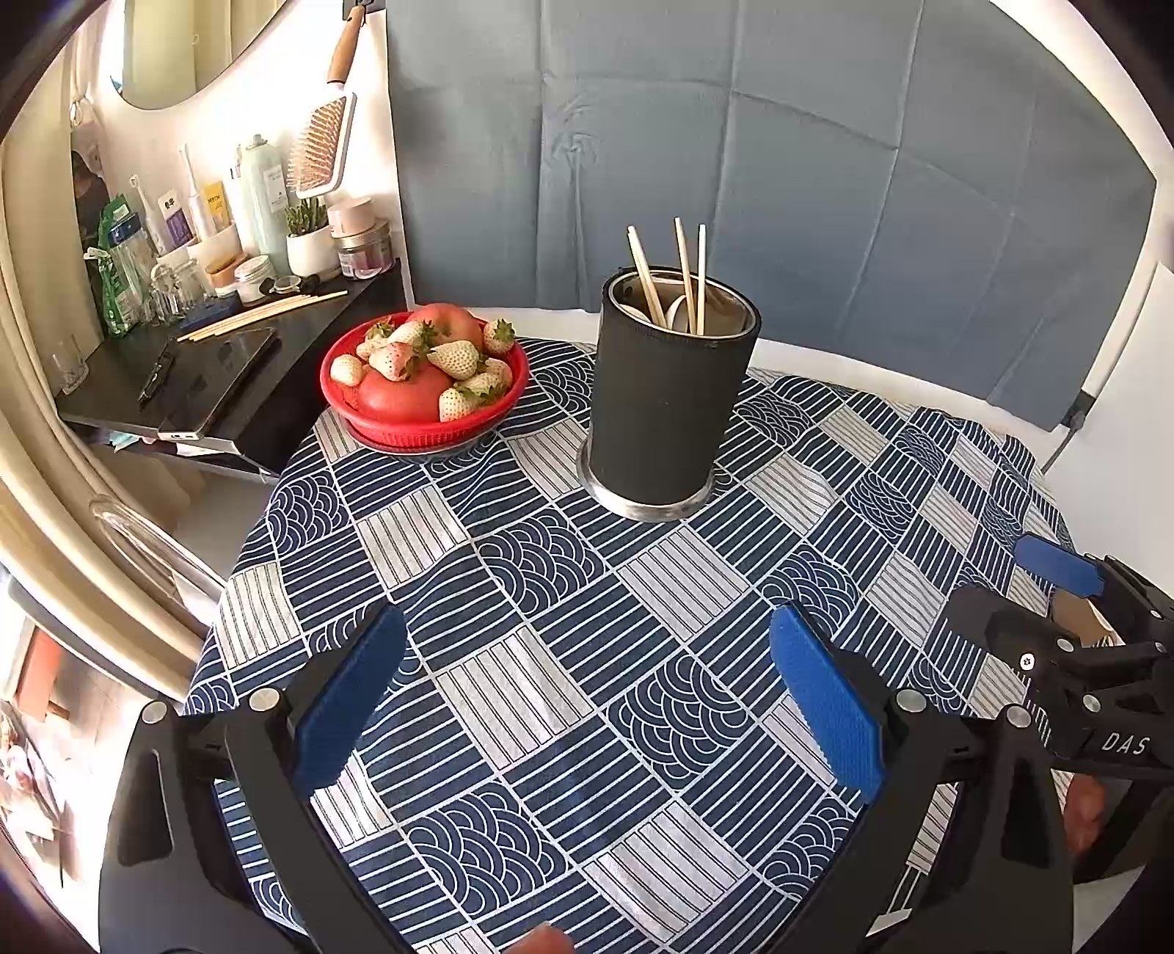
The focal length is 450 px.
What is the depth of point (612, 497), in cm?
35.3
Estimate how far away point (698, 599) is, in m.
0.308
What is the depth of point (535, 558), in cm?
32.3
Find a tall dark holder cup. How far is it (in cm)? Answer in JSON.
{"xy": [666, 389], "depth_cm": 26.6}
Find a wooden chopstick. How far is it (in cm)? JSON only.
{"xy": [637, 260], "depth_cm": 29.0}
